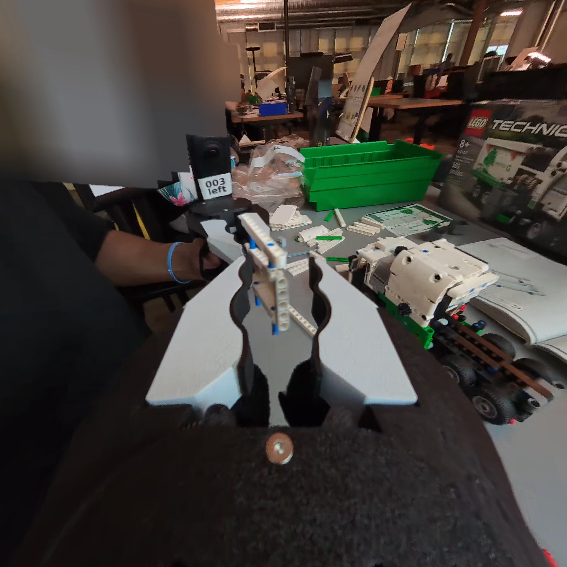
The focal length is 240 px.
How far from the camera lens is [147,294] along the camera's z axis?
0.447 meters

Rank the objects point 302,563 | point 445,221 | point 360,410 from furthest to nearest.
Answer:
point 445,221, point 360,410, point 302,563

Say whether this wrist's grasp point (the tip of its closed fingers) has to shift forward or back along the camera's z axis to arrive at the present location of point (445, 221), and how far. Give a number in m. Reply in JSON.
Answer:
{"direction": "forward", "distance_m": 0.337}

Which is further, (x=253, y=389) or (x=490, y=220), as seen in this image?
(x=490, y=220)

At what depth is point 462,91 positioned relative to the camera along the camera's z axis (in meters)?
3.696

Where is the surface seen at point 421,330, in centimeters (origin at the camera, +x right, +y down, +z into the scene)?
(13.5, 4.6, 23.3)

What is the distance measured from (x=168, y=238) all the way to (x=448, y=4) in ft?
25.932

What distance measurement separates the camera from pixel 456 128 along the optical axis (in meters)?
3.904

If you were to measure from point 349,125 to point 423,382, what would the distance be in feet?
4.285

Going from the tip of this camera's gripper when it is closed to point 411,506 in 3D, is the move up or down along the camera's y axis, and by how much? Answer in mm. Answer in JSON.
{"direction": "down", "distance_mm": 54}

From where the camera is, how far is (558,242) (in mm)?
357

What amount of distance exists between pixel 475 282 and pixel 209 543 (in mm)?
249

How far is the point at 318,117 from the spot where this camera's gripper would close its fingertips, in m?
1.446

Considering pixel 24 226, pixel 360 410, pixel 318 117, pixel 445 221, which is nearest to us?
pixel 360 410

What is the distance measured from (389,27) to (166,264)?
4.165 feet

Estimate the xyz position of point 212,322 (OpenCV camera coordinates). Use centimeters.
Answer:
(-2.6, 1.4, 8.7)

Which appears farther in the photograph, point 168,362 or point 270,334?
point 270,334

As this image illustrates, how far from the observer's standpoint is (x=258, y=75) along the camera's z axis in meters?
4.551

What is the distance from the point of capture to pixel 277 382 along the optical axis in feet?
0.795

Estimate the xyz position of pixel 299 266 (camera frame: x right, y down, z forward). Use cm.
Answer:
(2.6, -2.9, 39.6)

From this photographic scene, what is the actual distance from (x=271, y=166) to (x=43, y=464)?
1.940 ft

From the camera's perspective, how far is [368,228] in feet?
1.547

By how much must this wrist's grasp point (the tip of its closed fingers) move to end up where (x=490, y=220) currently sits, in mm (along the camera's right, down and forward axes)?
(388, -102, 291)

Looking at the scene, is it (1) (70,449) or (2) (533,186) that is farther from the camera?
(2) (533,186)

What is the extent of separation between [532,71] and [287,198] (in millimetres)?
1412

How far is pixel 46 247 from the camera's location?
9.80 inches

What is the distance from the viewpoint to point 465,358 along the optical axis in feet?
0.739
